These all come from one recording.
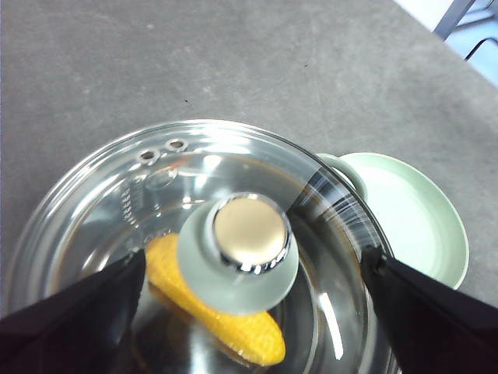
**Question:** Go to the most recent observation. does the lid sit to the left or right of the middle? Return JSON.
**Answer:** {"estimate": "left"}

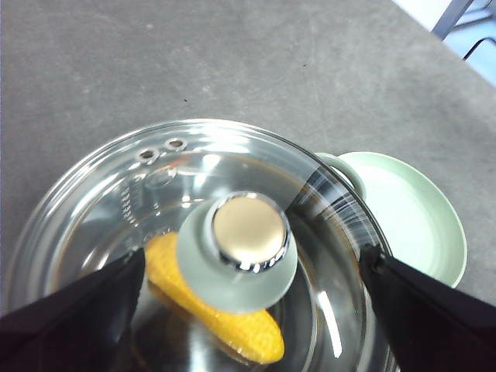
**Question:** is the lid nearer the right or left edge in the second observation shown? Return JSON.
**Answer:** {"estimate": "left"}

